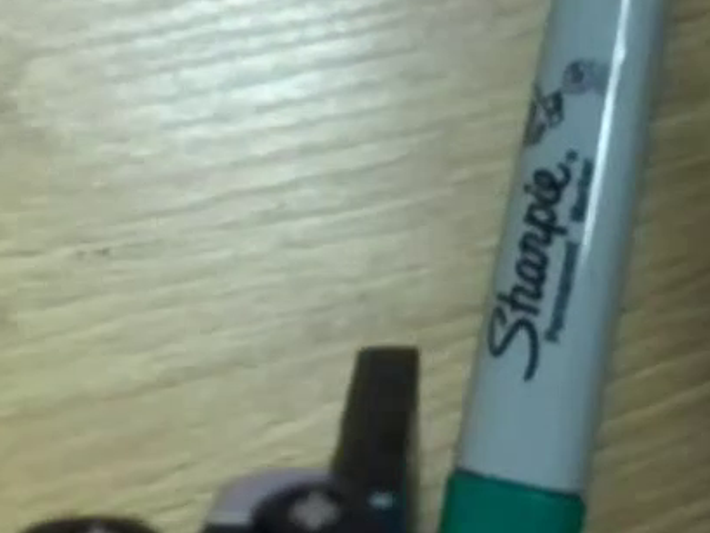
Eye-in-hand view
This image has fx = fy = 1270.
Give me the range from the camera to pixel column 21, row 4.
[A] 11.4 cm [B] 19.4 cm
B
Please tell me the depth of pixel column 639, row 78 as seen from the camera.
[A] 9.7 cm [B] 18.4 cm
B
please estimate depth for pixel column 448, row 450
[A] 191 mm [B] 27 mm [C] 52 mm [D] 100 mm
A
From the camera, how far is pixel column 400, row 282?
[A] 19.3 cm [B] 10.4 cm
A
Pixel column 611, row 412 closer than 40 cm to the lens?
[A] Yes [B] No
A
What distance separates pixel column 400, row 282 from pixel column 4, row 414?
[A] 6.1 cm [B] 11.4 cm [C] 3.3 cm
A
